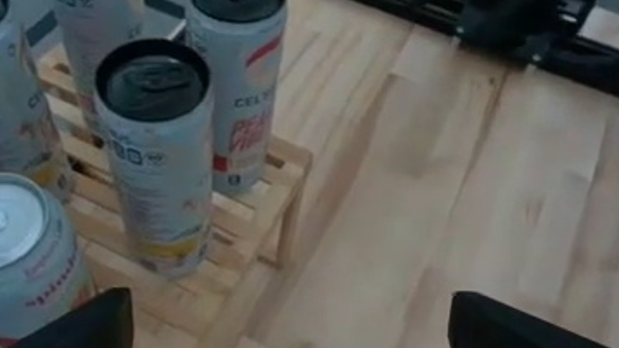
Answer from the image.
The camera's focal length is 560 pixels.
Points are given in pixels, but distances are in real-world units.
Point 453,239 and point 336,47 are 325 millimeters apart.
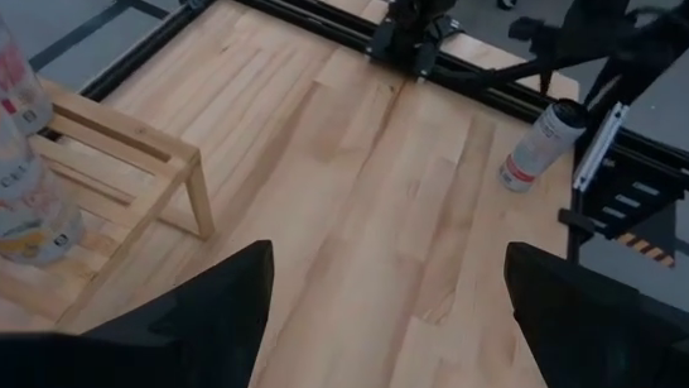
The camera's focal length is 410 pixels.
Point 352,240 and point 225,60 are 390 millimeters apart.
